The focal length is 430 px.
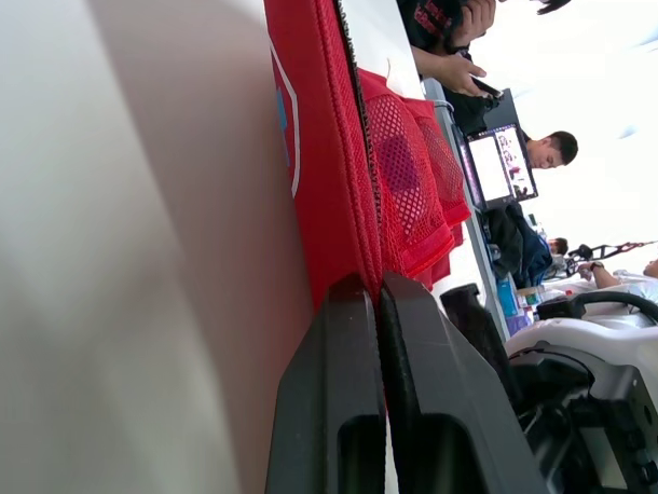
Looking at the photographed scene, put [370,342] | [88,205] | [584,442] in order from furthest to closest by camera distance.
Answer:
[584,442], [88,205], [370,342]

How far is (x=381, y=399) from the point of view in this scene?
6.0 centimetres

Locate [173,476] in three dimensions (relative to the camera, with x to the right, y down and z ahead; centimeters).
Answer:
(-3.3, 4.9, 8.9)

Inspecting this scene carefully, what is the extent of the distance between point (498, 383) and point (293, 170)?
0.218 ft

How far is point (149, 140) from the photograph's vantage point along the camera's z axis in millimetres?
111

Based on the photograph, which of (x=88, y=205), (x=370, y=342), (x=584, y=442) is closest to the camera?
(x=370, y=342)

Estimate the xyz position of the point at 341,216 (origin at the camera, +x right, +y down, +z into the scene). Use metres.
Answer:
(0.003, -0.006, 0.089)

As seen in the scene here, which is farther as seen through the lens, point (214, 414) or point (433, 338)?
point (214, 414)

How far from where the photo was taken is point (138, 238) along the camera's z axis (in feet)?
0.327

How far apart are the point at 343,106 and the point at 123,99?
60 mm

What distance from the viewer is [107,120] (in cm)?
10.2

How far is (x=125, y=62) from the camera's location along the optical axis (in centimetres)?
11.1

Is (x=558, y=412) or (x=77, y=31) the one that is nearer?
(x=77, y=31)

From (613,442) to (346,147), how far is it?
0.164 metres

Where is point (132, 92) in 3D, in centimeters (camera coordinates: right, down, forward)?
(-5.2, -4.1, 11.0)

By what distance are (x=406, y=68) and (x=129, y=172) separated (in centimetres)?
61.9

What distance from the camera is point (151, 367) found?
0.303 ft

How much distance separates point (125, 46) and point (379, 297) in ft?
0.313

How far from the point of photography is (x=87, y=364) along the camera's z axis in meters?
0.082

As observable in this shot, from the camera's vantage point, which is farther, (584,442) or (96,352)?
(584,442)

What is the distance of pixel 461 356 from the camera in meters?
0.066

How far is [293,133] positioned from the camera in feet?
0.325

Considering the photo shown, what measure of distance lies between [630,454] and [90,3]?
233 millimetres
